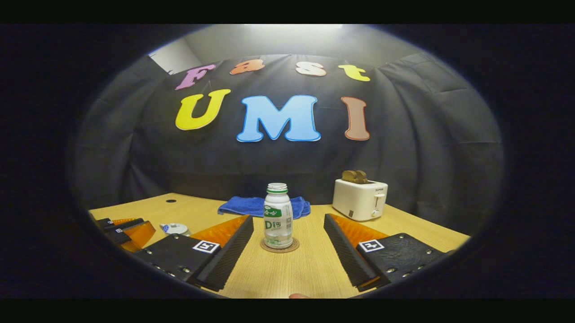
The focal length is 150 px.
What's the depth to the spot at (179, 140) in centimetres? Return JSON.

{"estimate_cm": 64.7}

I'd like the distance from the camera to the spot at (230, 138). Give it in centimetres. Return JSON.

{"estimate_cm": 64.8}

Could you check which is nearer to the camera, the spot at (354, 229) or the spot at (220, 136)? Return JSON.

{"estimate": "spot at (354, 229)"}

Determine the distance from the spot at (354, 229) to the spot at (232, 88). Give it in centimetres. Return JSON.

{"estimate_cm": 86.1}

